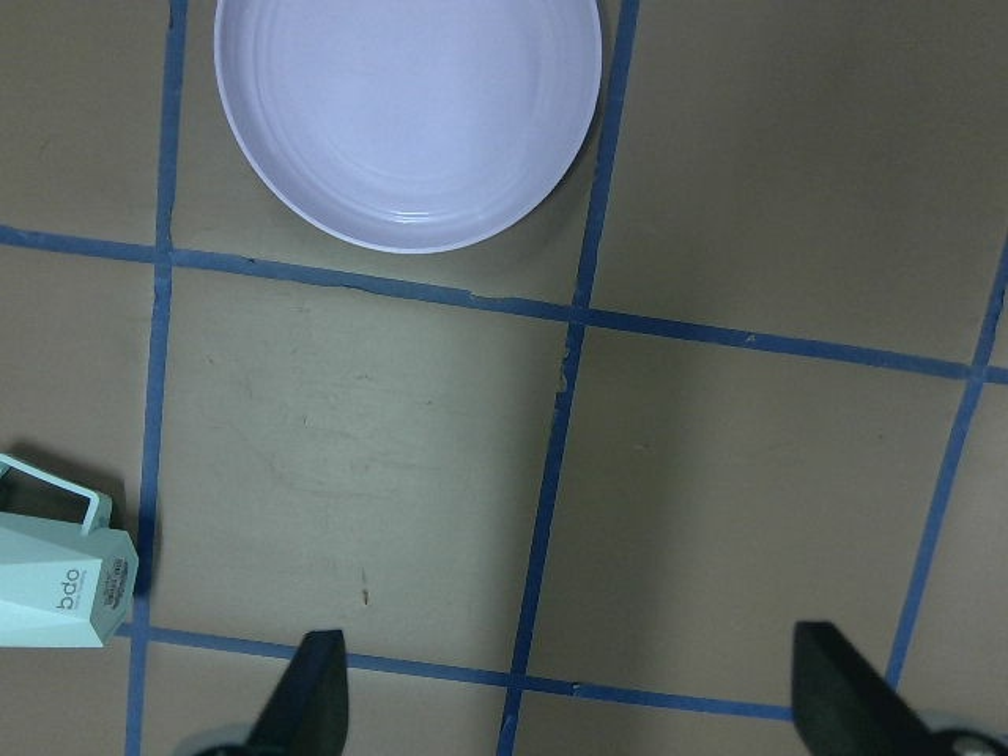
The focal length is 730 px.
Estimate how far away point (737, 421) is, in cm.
44.1
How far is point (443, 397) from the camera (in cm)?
43.7
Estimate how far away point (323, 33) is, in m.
0.39
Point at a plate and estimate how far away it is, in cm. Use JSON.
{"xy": [411, 125], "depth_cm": 40.3}
